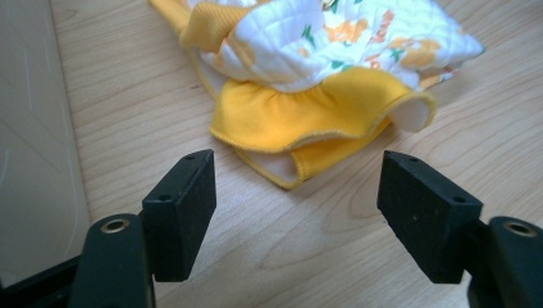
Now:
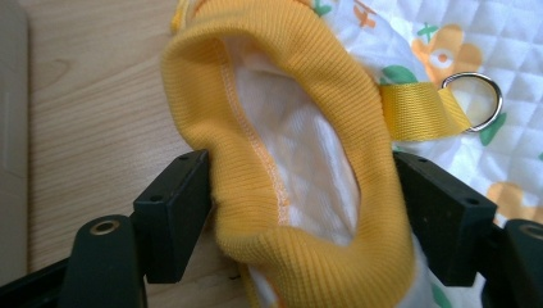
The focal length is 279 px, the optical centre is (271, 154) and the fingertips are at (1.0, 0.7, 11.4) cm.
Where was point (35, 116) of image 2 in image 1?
[58, 35]
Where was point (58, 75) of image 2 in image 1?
[70, 15]
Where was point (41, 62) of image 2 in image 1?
[57, 11]
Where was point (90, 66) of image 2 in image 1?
[90, 10]
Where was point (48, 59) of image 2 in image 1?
[61, 9]
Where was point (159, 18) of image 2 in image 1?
out of view
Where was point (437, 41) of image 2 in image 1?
out of view
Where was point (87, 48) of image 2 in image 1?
[86, 2]
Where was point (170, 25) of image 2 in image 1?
out of view
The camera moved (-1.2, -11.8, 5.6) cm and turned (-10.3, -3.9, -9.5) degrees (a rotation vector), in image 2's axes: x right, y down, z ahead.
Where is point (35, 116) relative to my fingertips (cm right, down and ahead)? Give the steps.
Match in image 1: (58, 35)
Lens distortion: small
Corrected for the turn = (58, 35) rotated by (10.3, 3.9, 9.5) degrees = (93, -58)
Disparity in y = -58 − 116 = -174 px
Pixels from centre = -58 − 154 = -212 px
Depth = (focal length × move down − pixels from centre × move ahead) / disparity = (279 × (-11.8) − (-212) × 5.6) / (-174) = (-3292.2 − (-1187.2)) / (-174) = -2105 / (-174) = 12.1 cm
Right of the camera ≈ -10.4 cm
Down from the camera ≈ -1.7 cm
From the fingertips = (right, down, depth) − fingertips = (-10.4, -1.7, 12.1) − (1.0, 0.7, 11.4) = (-11.4, -2.4, 0.7) cm
Between the fingers? no
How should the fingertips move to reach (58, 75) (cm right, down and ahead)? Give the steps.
Match in image 1: (70, 15)
Lens distortion: small
Corrected for the turn = (70, 15) rotated by (10.3, 3.9, 9.5) degrees = (106, -80)
Disparity in y = -80 − 75 = -155 px
Pixels from centre = -80 − 154 = -234 px
Depth = (focal length × move down − pixels from centre × move ahead) / disparity = (279 × (-11.8) − (-234) × 5.6) / (-155) = (-3292.2 − (-1310.4)) / (-155) = -1981.8 / (-155) = 12.8 cm
Right of the camera = (x − centre x) × depth / focal length = (58 − 271) × 12.8 / 279 = -9.8 cm
Down from the camera = (y − centre y) × depth / focal length = (75 − 154) × 12.8 / 279 = -3.6 cm
From the fingertips = (right, down, depth) − fingertips = (-9.8, -3.6, 12.8) − (1.0, 0.7, 11.4) = (-10.8, -4.3, 1.4) cm
Between the fingers? no
